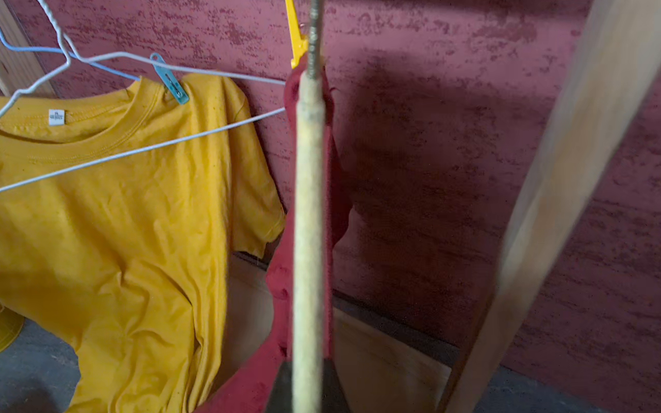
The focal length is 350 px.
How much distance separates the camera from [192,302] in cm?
50.7

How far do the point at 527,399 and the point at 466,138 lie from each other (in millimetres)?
393

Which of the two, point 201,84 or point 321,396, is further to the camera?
point 201,84

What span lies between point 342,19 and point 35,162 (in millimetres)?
354

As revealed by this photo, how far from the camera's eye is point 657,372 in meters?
0.44

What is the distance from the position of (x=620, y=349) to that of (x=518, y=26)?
37.6 centimetres

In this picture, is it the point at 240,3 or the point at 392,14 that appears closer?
the point at 392,14

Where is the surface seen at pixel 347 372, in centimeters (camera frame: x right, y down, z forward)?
(2.4, 23.6, 55.3)

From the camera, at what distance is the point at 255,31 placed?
0.38 metres

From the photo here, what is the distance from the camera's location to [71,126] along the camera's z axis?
34.3 cm

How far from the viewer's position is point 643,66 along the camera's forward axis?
0.331 feet

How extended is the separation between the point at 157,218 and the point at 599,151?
47.6 centimetres

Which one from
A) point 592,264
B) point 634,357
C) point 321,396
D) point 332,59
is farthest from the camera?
point 634,357

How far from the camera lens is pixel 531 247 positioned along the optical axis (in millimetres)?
151

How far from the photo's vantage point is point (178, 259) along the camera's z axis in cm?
49.4

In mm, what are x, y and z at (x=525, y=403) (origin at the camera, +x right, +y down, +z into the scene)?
(271, 257, 531)

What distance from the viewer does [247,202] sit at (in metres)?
0.47
